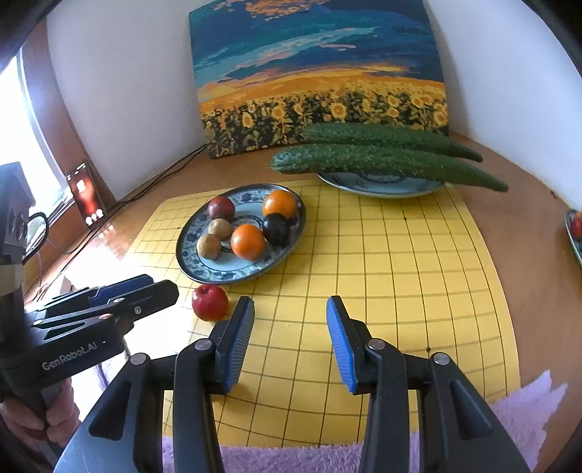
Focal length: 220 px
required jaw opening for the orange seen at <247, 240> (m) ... 0.03
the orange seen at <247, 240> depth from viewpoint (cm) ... 19
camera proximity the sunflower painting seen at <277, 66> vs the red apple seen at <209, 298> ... red apple
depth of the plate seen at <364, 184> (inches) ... 10
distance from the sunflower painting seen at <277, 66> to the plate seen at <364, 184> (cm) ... 29
